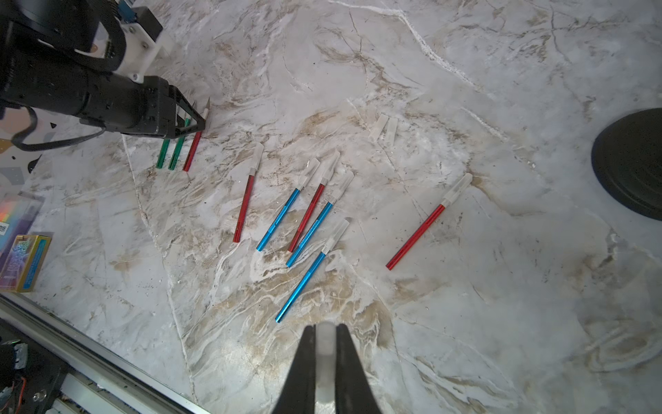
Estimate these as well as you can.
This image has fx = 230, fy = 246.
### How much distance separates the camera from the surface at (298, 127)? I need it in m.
0.364

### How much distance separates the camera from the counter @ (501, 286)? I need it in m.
0.242

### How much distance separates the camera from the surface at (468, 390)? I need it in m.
0.223

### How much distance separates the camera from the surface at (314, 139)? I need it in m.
0.350

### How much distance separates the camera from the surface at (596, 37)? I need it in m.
0.295

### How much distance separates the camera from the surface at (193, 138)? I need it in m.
0.404

